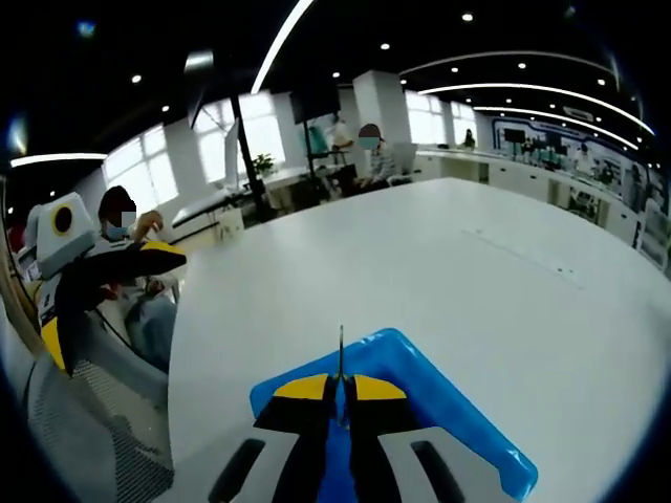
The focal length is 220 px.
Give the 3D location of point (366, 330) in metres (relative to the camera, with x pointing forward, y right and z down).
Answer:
(0.238, 0.031, 0.068)

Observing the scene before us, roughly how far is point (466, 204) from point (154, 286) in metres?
1.22

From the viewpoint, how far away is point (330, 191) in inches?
86.74

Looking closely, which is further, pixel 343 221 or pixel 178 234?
pixel 178 234

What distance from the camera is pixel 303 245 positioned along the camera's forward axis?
0.46 m

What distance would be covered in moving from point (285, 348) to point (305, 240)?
29.6cm

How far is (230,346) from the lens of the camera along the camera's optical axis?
239 millimetres

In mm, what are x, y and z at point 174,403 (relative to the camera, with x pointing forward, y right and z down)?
(161, -183, 150)

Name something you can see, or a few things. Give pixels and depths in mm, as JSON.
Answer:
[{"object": "container", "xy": [451, 414], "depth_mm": 110}]

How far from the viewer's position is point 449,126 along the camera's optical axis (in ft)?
14.70

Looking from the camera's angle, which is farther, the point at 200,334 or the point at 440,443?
the point at 200,334

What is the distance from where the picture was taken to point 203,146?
2.87 m

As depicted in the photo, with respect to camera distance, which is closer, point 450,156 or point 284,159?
point 450,156

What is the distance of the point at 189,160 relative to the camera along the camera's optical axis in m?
2.85

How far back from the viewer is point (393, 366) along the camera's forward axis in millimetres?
168

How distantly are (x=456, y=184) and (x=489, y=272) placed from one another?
2.296ft

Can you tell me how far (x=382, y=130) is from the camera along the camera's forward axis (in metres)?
3.17

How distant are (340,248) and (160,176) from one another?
4156 millimetres
